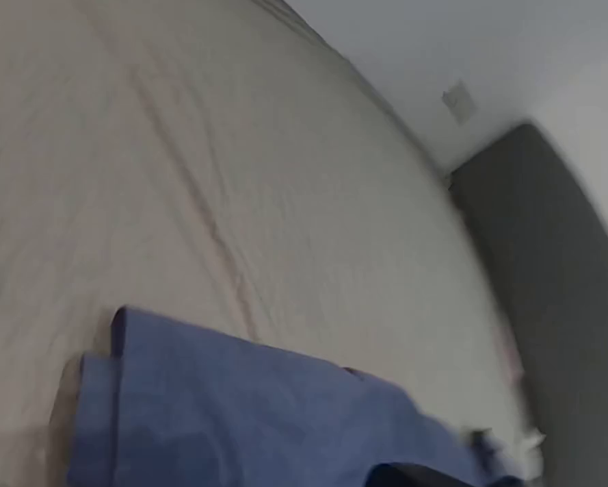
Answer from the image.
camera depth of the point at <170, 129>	24.5 cm.
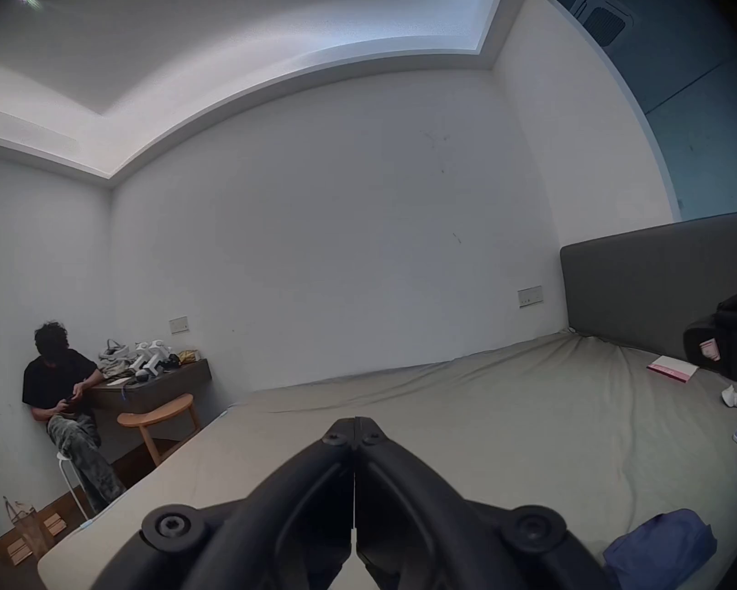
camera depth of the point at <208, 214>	138.6 cm.
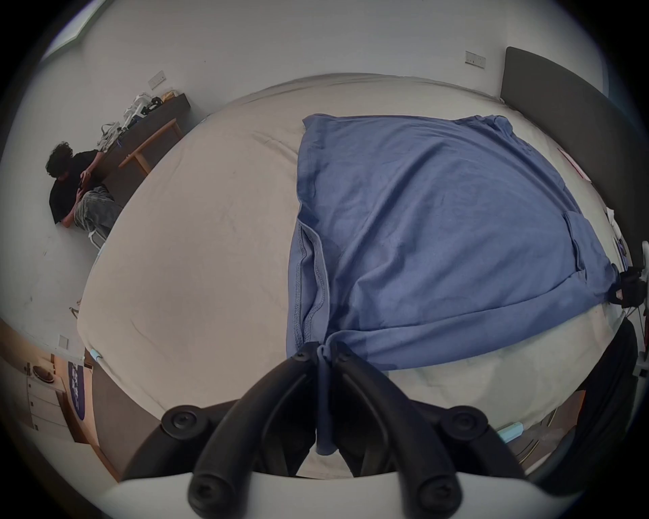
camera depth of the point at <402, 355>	12.4 cm.
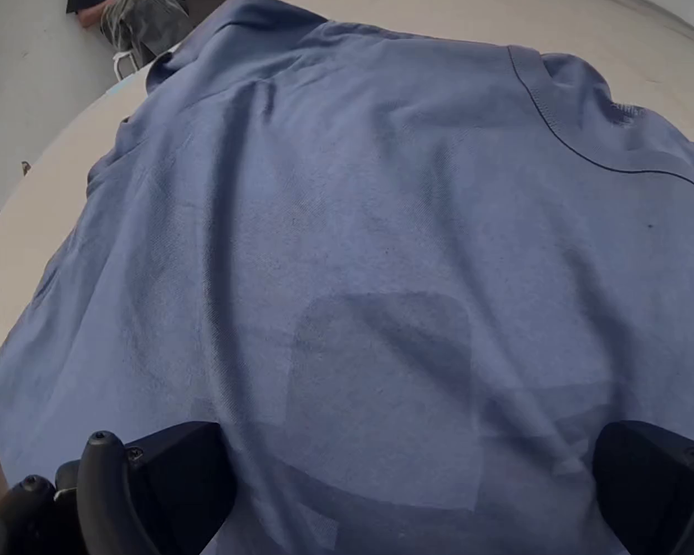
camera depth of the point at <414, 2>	23.2 cm.
